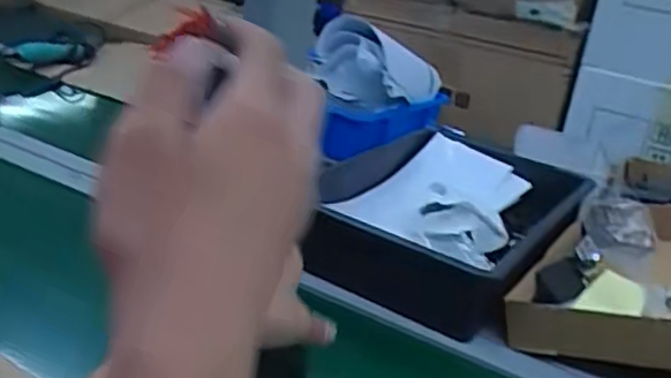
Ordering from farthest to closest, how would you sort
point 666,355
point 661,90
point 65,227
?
point 661,90 → point 65,227 → point 666,355

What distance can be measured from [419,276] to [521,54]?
2.235 ft

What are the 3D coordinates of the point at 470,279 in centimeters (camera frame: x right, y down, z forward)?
(13.5, 9.0, 71.5)

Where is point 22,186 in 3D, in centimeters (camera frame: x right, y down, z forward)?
(-41.4, -0.4, 94.6)

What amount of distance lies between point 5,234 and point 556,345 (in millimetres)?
637

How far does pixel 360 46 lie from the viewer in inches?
44.29

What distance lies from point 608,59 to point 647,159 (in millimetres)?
194

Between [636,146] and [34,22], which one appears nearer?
[636,146]

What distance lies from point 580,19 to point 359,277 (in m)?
0.66

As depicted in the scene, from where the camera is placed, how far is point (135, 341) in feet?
0.80

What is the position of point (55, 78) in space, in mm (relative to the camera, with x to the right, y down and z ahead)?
(-515, -203, 1319)

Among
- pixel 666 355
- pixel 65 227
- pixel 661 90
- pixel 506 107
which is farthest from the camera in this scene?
pixel 506 107

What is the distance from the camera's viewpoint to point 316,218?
766 mm

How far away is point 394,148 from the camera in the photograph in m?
1.02

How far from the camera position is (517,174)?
1.05 m

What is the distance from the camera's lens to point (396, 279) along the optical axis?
0.76m

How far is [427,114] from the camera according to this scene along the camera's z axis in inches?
50.08

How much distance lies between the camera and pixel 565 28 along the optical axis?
48.10 inches

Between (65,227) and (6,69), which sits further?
(6,69)

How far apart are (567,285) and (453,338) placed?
0.519 feet

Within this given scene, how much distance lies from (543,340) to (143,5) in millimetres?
1119

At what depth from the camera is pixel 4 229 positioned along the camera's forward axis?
86.2 cm
